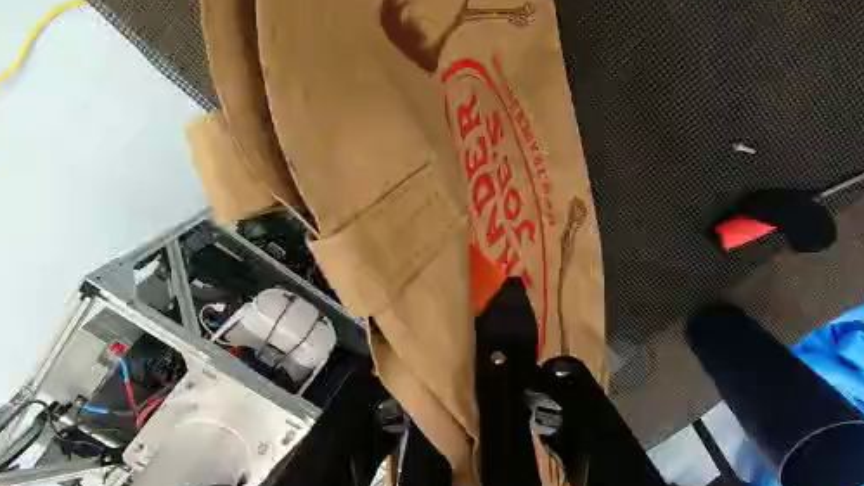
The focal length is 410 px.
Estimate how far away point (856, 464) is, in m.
0.327
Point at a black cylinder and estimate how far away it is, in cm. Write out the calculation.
Pixel: (823, 450)
Edges: (746, 431), (809, 369)
Size in the image = sqrt((809 - 746)^2 + (431 - 369)^2) = 88 px
True size ≈ 7.5 cm
Depth = focal length * true size / size in the image = 410 * 7.5 / 88 = 34.9 cm
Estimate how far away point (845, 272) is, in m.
0.444
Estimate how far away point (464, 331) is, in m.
0.131
